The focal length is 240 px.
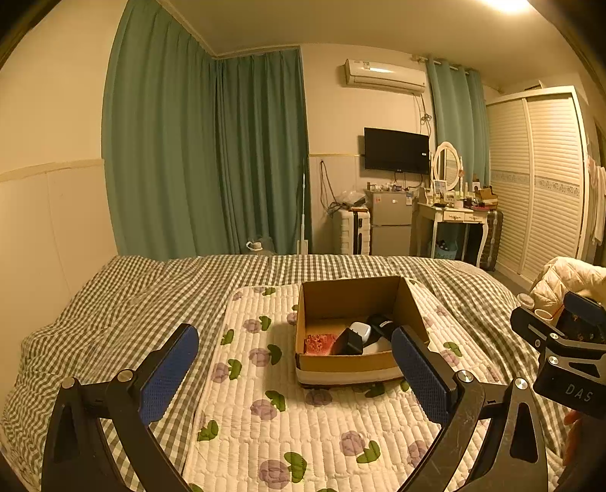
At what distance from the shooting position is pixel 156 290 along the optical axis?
1.783 feet

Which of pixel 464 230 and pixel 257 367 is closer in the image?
pixel 257 367

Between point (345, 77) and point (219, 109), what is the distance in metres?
1.368

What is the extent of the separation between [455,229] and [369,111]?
5.244ft

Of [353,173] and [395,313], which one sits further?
[353,173]

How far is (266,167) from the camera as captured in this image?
2.335 meters

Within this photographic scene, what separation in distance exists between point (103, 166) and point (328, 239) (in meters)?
2.133

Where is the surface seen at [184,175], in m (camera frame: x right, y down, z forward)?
(-0.877, -0.537, 1.540)

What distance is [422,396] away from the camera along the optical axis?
70 millimetres

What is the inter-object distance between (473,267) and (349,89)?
7.188 ft

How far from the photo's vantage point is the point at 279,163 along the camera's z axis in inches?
91.83

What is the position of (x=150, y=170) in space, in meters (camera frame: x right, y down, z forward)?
(-0.914, -0.471, 1.151)

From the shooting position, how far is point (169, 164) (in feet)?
4.309

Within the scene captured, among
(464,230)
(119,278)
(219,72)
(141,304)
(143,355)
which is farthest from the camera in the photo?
(464,230)

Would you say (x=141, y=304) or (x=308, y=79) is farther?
(x=308, y=79)

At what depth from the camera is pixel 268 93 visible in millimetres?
2070

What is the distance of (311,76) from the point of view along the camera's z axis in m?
2.014

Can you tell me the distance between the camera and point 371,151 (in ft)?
7.090

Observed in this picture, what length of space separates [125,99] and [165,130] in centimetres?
46.0

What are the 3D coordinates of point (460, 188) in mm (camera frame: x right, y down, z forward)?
(1783, -673, 2174)

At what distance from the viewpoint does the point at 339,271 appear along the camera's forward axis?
708 millimetres

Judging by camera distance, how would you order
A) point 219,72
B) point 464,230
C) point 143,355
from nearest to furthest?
point 143,355 → point 219,72 → point 464,230

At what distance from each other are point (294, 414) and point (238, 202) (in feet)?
7.706
